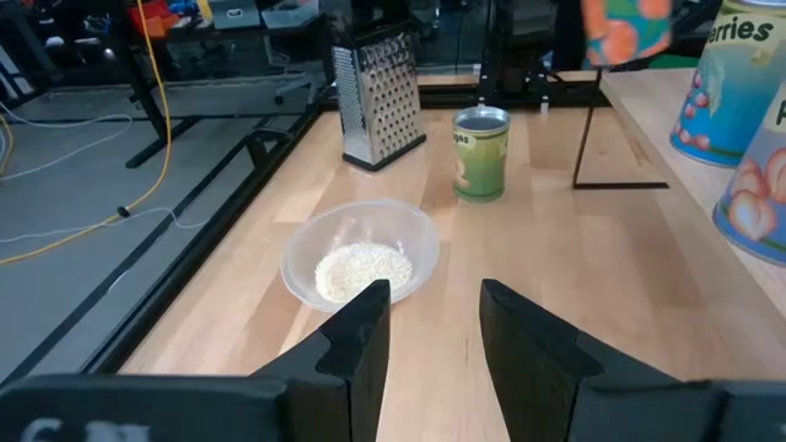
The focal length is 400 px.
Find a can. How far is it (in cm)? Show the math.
Location: (482, 123)
Edge pixels: (481, 106), (481, 201)
Apparent size = 201 − 106 = 95 px
Actual size ≈ 11.8 cm
Depth = focal length × actual size / apparent size = 400 × 11.8 / 95 = 49.7 cm
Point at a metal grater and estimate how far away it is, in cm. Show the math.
Location: (375, 65)
Edge pixels: (369, 39), (387, 164)
Apparent size = √((387 − 369)² + (164 − 39)²) = 126 px
Actual size ≈ 17.6 cm
Depth = focal length × actual size / apparent size = 400 × 17.6 / 126 = 55.9 cm
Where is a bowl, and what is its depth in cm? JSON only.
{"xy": [383, 221], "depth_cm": 45.1}
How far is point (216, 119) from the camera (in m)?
3.11
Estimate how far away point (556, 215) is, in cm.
46.9
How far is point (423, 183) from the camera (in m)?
0.56
